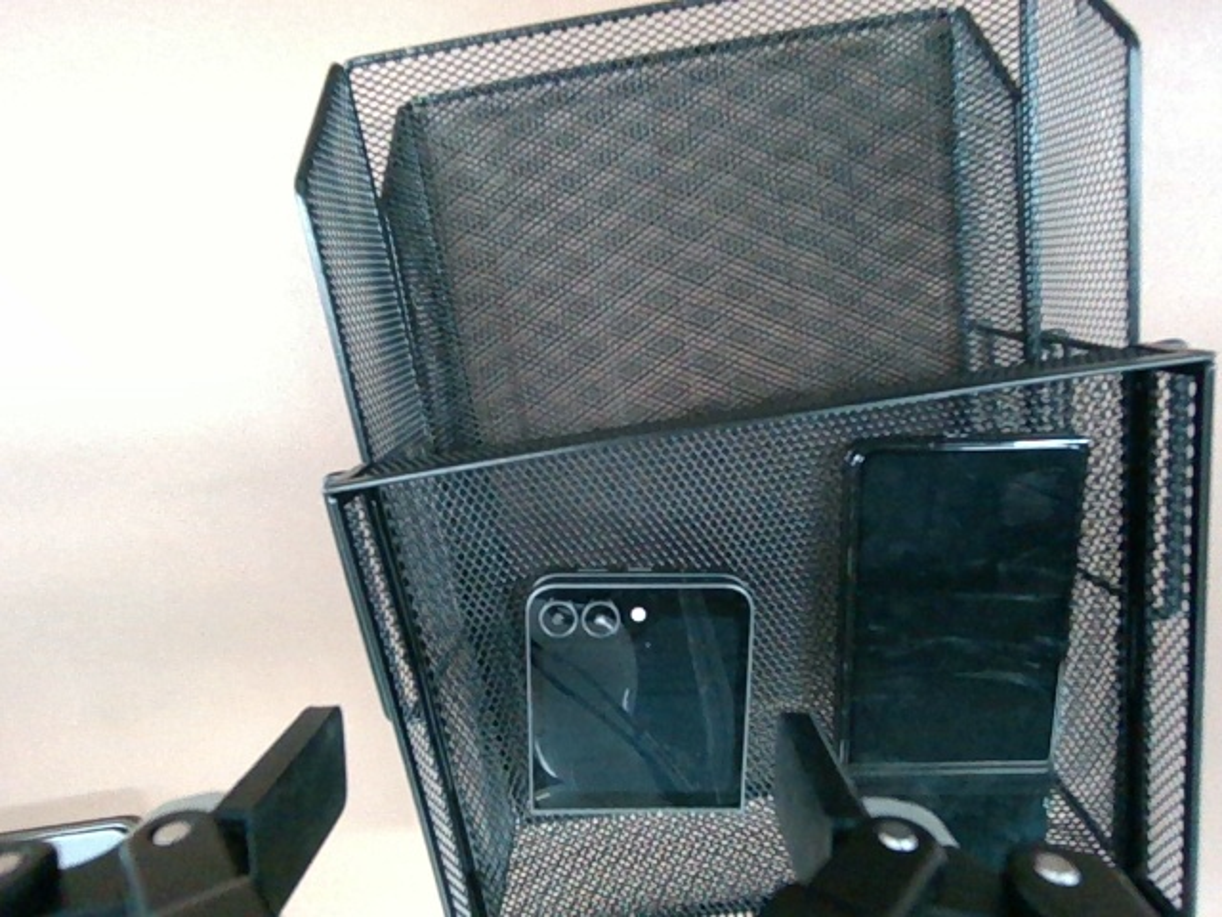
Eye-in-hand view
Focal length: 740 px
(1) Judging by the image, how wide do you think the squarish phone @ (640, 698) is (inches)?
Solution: About 2.9 in
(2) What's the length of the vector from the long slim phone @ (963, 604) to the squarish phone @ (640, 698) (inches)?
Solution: About 4.2 in
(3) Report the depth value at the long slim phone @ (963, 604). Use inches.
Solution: About 9.1 in
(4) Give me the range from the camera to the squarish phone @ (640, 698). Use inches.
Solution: About 9.7 in
